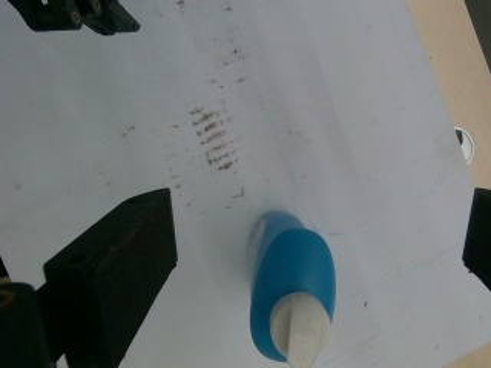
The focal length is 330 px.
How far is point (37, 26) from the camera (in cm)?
15.3
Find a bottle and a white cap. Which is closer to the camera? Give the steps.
Bottle: pixel (289, 255), depth ≈ 20.6 cm
White cap: pixel (301, 322), depth ≈ 17.2 cm
Depths: 17.2 < 20.6
Closer: white cap
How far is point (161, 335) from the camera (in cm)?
35.1
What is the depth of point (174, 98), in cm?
35.5
